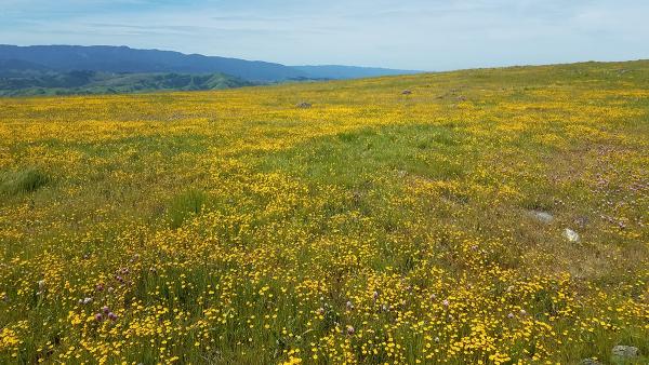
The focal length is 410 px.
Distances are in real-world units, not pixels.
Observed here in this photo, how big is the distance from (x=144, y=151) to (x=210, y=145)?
310 cm

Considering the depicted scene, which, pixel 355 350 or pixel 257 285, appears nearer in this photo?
pixel 355 350

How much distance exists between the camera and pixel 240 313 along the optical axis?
679cm

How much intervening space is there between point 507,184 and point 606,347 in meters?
8.89

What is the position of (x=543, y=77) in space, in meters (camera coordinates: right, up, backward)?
(34.10, 16.42, -64.50)

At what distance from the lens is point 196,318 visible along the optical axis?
6.67 meters

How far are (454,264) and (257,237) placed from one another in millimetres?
4454

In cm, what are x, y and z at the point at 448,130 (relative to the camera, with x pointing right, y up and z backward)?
(723, 306, -2420)

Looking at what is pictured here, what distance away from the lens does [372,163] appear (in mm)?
16656

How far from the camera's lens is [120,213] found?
11.2m

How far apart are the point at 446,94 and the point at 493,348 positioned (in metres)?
47.1

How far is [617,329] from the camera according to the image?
20.7ft

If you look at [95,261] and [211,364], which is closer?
[211,364]

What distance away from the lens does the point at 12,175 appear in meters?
13.8

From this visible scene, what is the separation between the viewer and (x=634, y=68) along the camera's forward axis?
216 feet

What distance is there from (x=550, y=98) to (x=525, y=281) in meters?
38.9

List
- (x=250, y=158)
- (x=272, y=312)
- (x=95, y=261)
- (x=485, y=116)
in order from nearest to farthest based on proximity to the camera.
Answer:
(x=272, y=312) < (x=95, y=261) < (x=250, y=158) < (x=485, y=116)

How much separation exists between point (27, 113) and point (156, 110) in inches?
425

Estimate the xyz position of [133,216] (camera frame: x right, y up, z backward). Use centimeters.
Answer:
(-503, -90, -1091)

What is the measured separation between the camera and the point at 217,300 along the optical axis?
708cm

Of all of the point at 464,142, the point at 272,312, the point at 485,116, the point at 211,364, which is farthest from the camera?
the point at 485,116

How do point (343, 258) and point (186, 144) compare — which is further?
point (186, 144)

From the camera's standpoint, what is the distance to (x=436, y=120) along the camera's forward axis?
28.0 m
